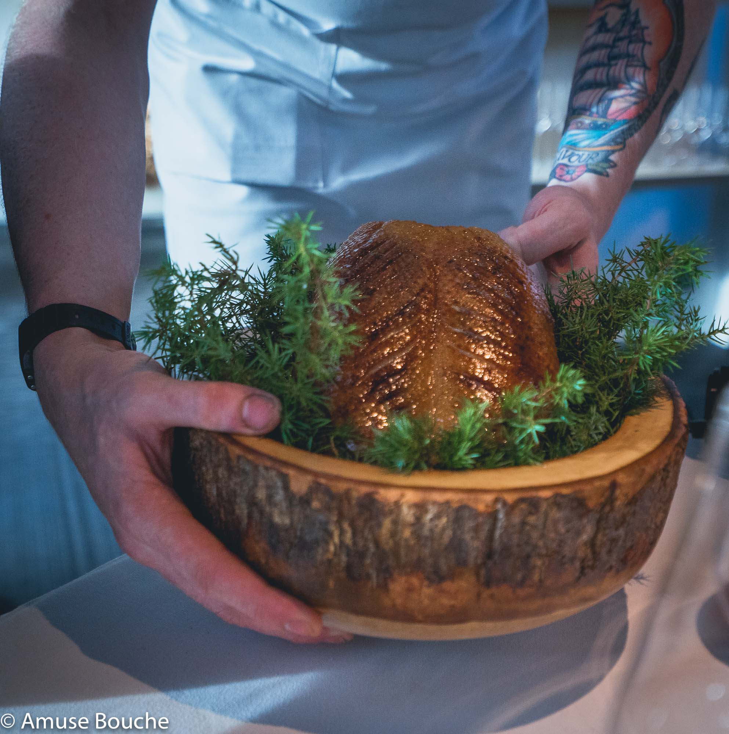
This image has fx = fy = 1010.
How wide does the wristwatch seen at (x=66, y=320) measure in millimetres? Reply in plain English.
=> Somewhere near 71 millimeters.
